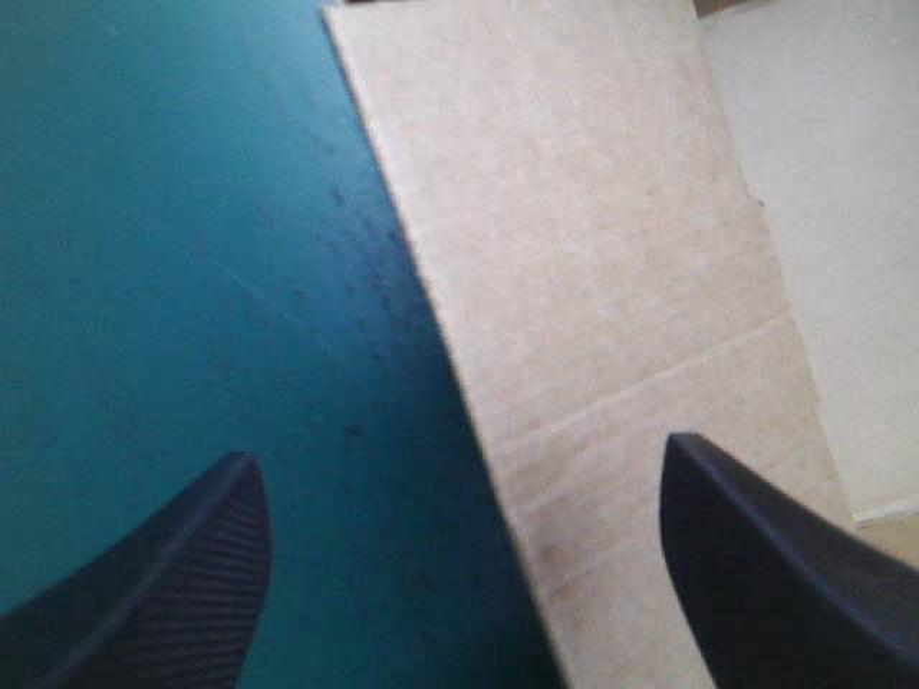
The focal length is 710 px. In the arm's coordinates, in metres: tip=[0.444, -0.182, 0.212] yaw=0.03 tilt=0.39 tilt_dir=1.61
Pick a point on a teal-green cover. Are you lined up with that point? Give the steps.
Teal-green cover: at (174, 216)
Going straight down, the gripper lands at: (461, 408)
Gap right in the image ≈ -0.100 m
Gap up in the image ≈ 0.072 m
Image right, in the arm's axes = (cos(yaw), sin(yaw)) = (cos(0.03), sin(0.03)) = (1.000, 0.030)
Image up, in the arm's axes = (-sin(yaw), cos(yaw)) = (-0.030, 1.000)
Move = gap right × image right + gap up × image up = -0.100 × (1.000, 0.030) + 0.072 × (-0.030, 1.000) = (-0.102, 0.069) m
Goal = tip + move = (0.444, -0.182) + (-0.102, 0.069) = (0.342, -0.113) m
Distance to move = √((-0.102)² + 0.069²) = 0.123 m
Lined up (within 0.02 m)? 0.123 ≥ 0.02, so no
